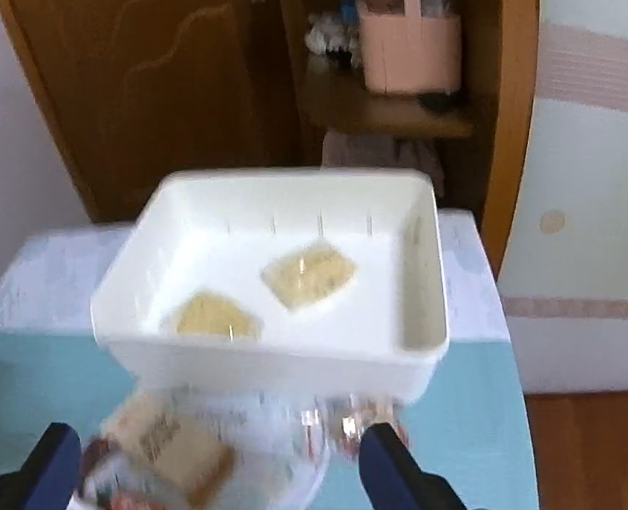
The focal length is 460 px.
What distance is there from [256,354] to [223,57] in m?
1.09

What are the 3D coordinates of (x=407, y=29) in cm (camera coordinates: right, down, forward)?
(16.8, -37.1, 67.8)

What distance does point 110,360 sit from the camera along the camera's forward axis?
43.8cm

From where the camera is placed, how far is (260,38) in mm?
1153

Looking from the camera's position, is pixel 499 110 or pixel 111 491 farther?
pixel 499 110

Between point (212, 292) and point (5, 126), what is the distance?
1115mm

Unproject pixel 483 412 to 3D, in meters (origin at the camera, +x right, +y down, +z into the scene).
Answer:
(0.157, 0.133, 0.371)

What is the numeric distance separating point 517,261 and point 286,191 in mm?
498

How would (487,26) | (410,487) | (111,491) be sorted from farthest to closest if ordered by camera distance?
(487,26), (111,491), (410,487)

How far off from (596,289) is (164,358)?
0.85 meters

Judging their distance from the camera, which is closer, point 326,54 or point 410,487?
point 410,487

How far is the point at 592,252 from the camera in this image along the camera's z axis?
75.1cm

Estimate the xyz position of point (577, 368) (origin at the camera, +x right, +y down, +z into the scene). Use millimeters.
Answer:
(687, 257, 991)

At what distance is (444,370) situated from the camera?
406 millimetres

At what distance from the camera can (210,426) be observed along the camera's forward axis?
376mm

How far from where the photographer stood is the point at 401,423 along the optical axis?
0.37 m

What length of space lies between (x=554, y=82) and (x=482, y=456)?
0.51 metres

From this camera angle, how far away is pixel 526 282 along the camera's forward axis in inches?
32.34

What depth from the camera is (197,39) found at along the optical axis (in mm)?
1158

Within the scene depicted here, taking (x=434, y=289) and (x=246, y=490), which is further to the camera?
(x=434, y=289)

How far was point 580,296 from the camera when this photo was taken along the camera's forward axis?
832mm

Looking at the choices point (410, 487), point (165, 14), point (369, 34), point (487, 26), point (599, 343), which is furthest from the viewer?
point (165, 14)

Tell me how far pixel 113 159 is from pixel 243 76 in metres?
0.56
